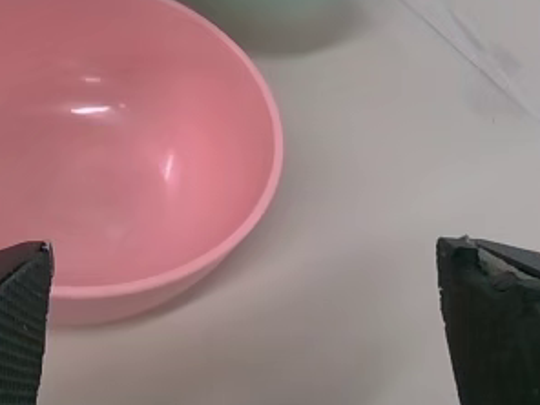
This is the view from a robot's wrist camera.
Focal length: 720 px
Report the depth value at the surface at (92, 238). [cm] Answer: 24.2 centimetres.
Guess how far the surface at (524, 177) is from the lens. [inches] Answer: 13.4 inches.
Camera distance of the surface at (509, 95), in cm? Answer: 37.6 centimetres.
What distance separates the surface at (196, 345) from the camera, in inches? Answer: 9.2 inches.
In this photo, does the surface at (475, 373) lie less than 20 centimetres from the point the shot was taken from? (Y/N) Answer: Y.
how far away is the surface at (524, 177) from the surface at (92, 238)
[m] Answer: 0.202 metres.
